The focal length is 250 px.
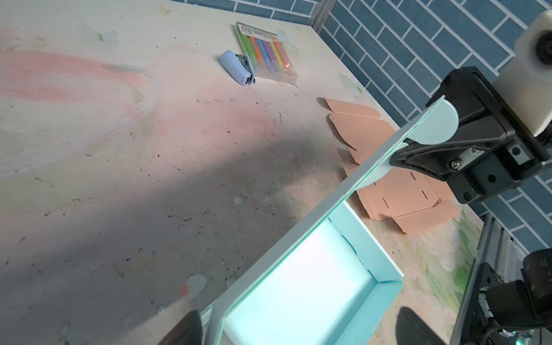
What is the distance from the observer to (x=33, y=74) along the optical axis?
0.30m

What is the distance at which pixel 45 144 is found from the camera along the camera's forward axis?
261 mm

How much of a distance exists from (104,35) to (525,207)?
2.985 ft

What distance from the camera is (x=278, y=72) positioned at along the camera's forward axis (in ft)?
1.64

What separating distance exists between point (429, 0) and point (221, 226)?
0.72 meters

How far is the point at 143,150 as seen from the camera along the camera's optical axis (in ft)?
0.98

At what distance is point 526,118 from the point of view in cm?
17.9

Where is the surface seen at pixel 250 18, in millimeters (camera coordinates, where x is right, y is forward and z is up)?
(-60, 617, 348)

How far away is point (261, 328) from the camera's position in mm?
227

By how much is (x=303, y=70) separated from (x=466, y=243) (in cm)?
50.9

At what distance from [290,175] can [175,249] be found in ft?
0.60

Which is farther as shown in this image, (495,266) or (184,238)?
(495,266)

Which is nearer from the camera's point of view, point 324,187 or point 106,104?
point 106,104

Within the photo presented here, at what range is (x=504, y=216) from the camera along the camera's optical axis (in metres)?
0.59

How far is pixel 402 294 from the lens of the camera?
0.34 meters

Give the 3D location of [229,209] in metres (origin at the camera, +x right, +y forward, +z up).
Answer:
(-0.054, 0.301, -0.042)

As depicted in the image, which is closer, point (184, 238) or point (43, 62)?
point (184, 238)
